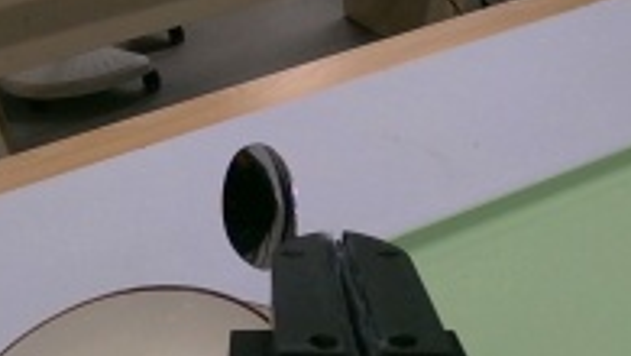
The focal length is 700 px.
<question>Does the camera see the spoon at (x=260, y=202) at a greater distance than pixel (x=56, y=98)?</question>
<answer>No.</answer>
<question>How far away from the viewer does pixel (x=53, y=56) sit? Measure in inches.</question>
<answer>Approx. 57.0 inches.</answer>
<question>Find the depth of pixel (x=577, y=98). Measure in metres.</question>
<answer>Approx. 0.495 metres.</answer>
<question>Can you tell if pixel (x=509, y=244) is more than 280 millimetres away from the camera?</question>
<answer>Yes.</answer>
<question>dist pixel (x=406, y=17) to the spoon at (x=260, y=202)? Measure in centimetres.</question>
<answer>Approx. 185.0 centimetres.</answer>
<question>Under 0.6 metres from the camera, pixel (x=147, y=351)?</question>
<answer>Yes.</answer>
